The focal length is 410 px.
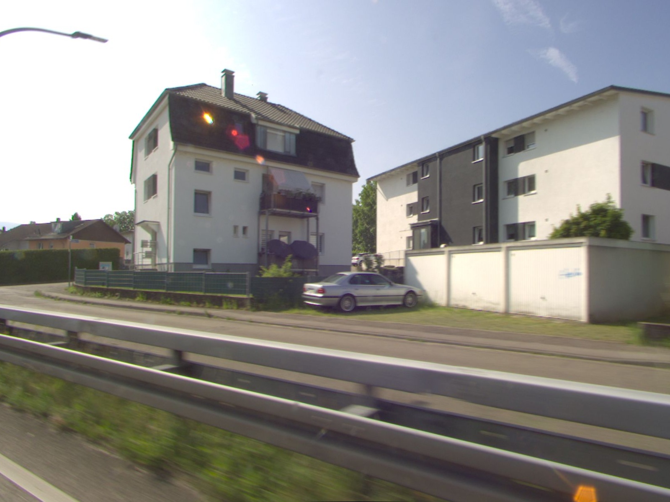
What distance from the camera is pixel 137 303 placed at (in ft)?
58.8

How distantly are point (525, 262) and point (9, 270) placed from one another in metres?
43.8

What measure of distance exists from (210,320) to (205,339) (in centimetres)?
384

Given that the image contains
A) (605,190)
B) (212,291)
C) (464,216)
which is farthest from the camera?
(464,216)

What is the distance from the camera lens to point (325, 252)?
2782 centimetres

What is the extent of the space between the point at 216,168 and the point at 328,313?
1313cm

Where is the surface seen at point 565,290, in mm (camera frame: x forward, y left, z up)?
(12190, -7049, -1146)

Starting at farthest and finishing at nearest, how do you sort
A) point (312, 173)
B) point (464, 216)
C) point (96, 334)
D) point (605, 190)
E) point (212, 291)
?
1. point (464, 216)
2. point (312, 173)
3. point (605, 190)
4. point (212, 291)
5. point (96, 334)

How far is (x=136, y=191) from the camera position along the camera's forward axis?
3026 cm

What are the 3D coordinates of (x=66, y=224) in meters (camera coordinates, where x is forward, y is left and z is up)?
(60.48, 38.03, 3.61)

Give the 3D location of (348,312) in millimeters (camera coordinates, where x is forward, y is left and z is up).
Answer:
(14649, -476, -2117)

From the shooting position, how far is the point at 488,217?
2713 cm

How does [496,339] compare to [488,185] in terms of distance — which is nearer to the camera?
[496,339]

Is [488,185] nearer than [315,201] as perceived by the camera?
No

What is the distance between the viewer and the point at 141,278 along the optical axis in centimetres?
1984

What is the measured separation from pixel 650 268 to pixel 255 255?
63.1 ft

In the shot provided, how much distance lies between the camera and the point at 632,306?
12.5m

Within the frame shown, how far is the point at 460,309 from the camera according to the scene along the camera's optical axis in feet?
50.6

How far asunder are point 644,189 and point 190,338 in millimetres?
23697

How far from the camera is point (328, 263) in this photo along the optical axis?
1097 inches

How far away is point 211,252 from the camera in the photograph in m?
23.6

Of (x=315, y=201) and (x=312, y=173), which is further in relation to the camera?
(x=312, y=173)

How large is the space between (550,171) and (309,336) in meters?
20.3
